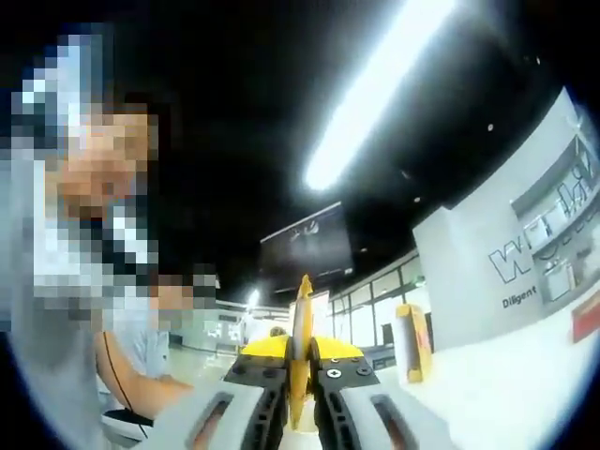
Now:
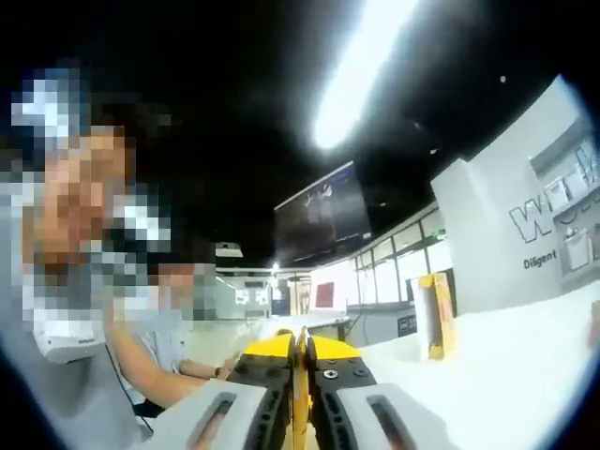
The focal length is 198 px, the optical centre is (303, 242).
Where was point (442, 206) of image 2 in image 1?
[423, 253]
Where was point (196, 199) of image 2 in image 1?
[183, 222]
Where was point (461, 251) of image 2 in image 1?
[440, 295]
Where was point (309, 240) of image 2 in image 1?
[292, 273]
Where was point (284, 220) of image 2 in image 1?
[269, 253]
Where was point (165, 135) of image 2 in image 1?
[166, 151]
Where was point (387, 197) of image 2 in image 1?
[369, 242]
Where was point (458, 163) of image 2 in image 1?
[440, 211]
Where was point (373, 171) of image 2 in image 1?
[358, 216]
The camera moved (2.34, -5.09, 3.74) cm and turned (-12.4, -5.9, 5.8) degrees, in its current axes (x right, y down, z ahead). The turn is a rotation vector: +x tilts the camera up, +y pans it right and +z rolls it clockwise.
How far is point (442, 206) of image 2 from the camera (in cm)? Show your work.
Same point in image 1: (423, 253)
Lens distortion: too large to triangulate
Estimated depth ≈ 247.6 cm
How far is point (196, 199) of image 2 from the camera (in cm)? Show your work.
Same point in image 1: (183, 222)
Lens distortion: too large to triangulate
Estimated depth ≈ 272.9 cm
